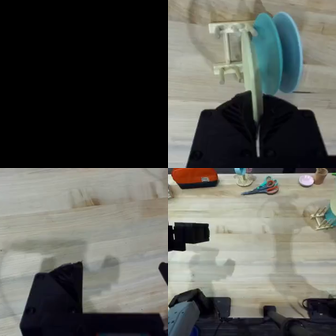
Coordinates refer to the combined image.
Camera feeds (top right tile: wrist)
point <169, 31> z-depth (cm):
31
real distance point <210, 15> to the dish rack located at <228, 50> (cm):
6
depth reading for the dish rack located at <228, 50> (cm):
33
point <254, 4> camera range (cm):
32
viewer distance to point <210, 15> (cm):
31
camera-to-point <299, 28> distance (cm):
34
camera depth of point <271, 36> (cm):
24
depth at point <320, 32> (cm):
35
